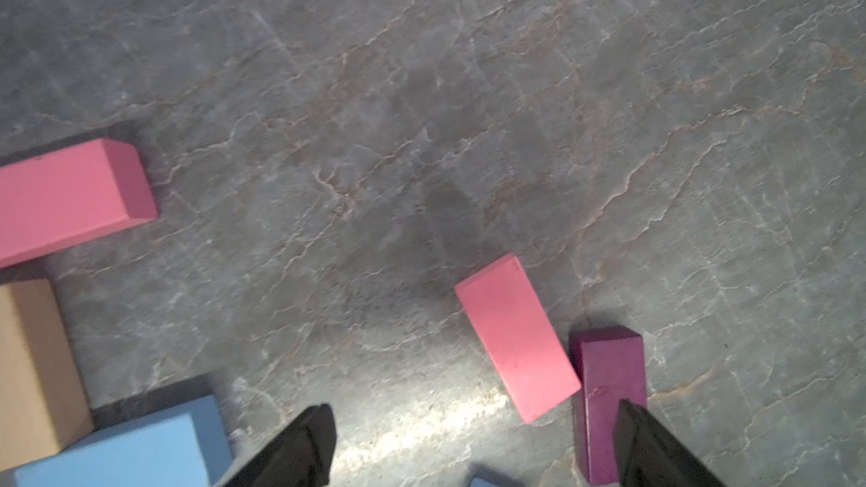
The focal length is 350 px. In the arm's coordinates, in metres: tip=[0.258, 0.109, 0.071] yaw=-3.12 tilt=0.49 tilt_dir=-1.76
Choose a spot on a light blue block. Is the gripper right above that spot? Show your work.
Light blue block: at (146, 462)
Spot straight below the gripper: (456, 356)
Offset right in the picture ≈ -0.116 m
Offset up in the picture ≈ -0.030 m
Picture right, in the arm's axes = (cos(yaw), sin(yaw)) = (cos(-3.12), sin(-3.12)) = (-1.000, -0.022)
Picture up, in the arm's axes = (-sin(yaw), cos(yaw)) = (0.022, -1.000)
Move = offset right * picture right + offset up * picture up = -0.116 * (-1.000, -0.022) + (-0.030) * (0.022, -1.000) = (0.115, 0.033) m
Goal = tip + move = (0.258, 0.109) + (0.115, 0.033) = (0.373, 0.142) m
Distance to move = sqrt(0.115^2 + 0.033^2) = 0.120 m
Lined up (within 0.02 m)? 0.120 >= 0.02, so no
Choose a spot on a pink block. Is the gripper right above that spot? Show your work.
Pink block: at (497, 297)
Spot straight below the gripper: (456, 356)
Offset right in the picture ≈ 0.016 m
Offset up in the picture ≈ 0.028 m
Picture right, in the arm's axes = (cos(yaw), sin(yaw)) = (cos(-3.12), sin(-3.12)) = (-1.000, -0.022)
Picture up, in the arm's axes = (-sin(yaw), cos(yaw)) = (0.022, -1.000)
Move = offset right * picture right + offset up * picture up = 0.016 * (-1.000, -0.022) + 0.028 * (0.022, -1.000) = (-0.015, -0.028) m
Goal = tip + move = (0.258, 0.109) + (-0.015, -0.028) = (0.243, 0.081) m
Distance to move = sqrt((-0.015)^2 + (-0.028)^2) = 0.032 m
Lined up (within 0.02 m)? 0.032 >= 0.02, so no
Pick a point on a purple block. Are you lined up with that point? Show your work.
Purple block: at (605, 350)
Spot straight below the gripper: (456, 356)
Offset right in the picture ≈ 0.063 m
Offset up in the picture ≈ 0.005 m
Picture right, in the arm's axes = (cos(yaw), sin(yaw)) = (cos(-3.12), sin(-3.12)) = (-1.000, -0.022)
Picture up, in the arm's axes = (-sin(yaw), cos(yaw)) = (0.022, -1.000)
Move = offset right * picture right + offset up * picture up = 0.063 * (-1.000, -0.022) + 0.005 * (0.022, -1.000) = (-0.063, -0.006) m
Goal = tip + move = (0.258, 0.109) + (-0.063, -0.006) = (0.195, 0.103) m
Distance to move = sqrt((-0.063)^2 + (-0.006)^2) = 0.063 m
Lined up (within 0.02 m)? 0.063 >= 0.02, so no
